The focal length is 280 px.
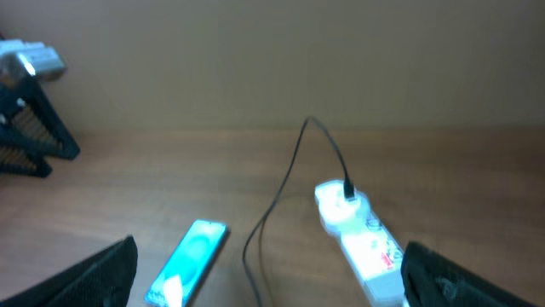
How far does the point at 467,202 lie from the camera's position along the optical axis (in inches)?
16.77

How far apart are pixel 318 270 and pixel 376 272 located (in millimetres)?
79

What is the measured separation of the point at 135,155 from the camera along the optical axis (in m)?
0.74

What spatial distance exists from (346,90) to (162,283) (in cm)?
51.0

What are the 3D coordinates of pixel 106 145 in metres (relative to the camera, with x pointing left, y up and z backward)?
(0.488, 0.022, -0.823)

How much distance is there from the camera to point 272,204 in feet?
1.64

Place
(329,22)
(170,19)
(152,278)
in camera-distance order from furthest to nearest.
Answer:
1. (170,19)
2. (329,22)
3. (152,278)

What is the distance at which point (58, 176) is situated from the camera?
0.72 metres

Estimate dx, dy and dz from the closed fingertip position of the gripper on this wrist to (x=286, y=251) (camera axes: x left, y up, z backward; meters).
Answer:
(-0.025, -0.112, -0.318)

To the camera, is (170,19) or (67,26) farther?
(67,26)

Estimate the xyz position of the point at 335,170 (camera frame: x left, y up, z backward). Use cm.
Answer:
(-13.1, -3.4, -54.5)

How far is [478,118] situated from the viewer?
57.0 centimetres

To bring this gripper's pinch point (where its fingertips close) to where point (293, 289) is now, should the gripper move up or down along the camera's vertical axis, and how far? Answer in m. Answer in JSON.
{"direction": "down", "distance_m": 0.145}

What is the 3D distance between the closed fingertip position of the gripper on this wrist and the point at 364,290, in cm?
30.8

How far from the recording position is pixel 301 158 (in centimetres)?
59.7

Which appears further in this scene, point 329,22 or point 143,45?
point 143,45

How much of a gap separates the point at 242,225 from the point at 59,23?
0.73 metres

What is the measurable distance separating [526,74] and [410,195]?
1.065 ft

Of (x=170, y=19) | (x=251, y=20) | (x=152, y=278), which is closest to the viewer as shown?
(x=152, y=278)

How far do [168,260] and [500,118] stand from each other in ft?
2.25

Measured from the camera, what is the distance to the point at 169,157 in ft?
2.30

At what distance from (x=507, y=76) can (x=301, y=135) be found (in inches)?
16.33

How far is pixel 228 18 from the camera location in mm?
592

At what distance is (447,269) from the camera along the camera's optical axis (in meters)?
0.07

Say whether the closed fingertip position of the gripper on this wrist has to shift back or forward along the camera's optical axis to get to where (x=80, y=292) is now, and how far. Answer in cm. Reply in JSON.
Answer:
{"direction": "back", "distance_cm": 2.8}

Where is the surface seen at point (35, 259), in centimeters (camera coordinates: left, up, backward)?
(41.8, -19.1, -48.8)

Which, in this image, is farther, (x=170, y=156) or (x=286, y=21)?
(x=170, y=156)
